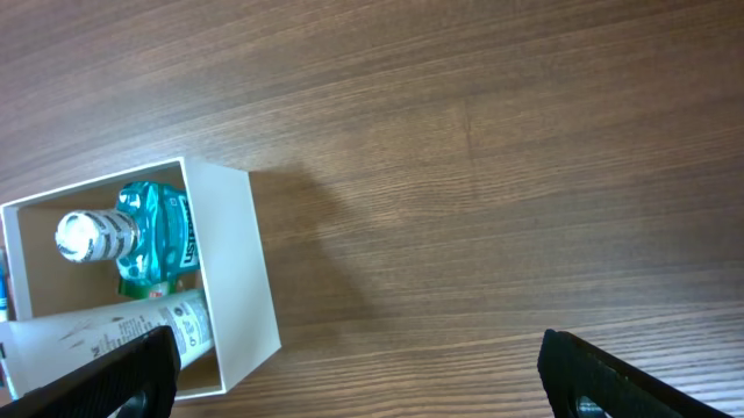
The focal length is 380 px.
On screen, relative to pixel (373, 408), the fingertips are higher.
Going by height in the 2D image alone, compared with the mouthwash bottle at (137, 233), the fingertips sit lower.
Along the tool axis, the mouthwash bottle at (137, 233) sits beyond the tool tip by 149 mm.
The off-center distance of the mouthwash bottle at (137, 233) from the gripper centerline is 156 mm left.
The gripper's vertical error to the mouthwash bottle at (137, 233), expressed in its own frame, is 50 mm down.
